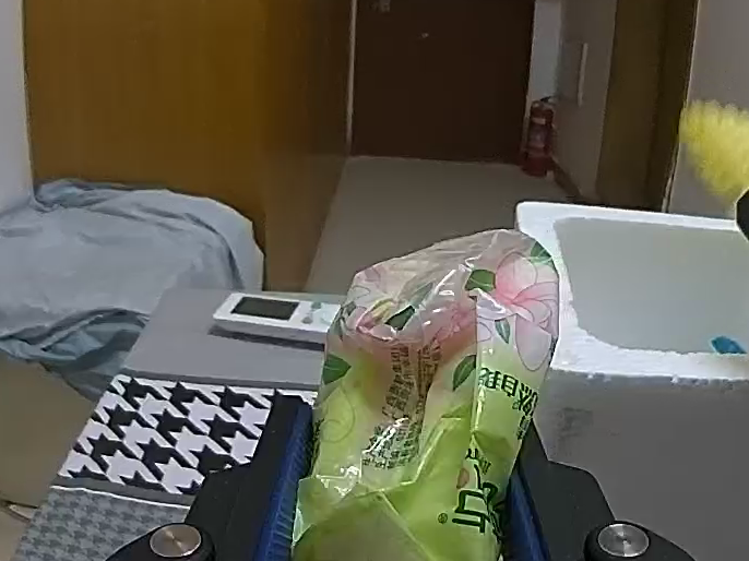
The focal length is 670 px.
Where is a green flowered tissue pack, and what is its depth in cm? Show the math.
Location: (423, 440)
Edge pixels: (313, 442), (509, 481)
Apparent size = sqrt((509 - 313)^2 + (481 - 442)^2) = 200 px
Actual size: about 3.0 cm
Distance = focal length * actual size / apparent size = 670 * 3.0 / 200 = 10.1 cm
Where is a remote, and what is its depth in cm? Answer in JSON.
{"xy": [276, 314], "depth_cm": 53.3}
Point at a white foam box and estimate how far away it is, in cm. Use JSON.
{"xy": [729, 407], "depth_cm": 19.5}
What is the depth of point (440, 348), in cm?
10.6
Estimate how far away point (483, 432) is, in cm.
9.5
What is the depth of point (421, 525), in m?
0.087
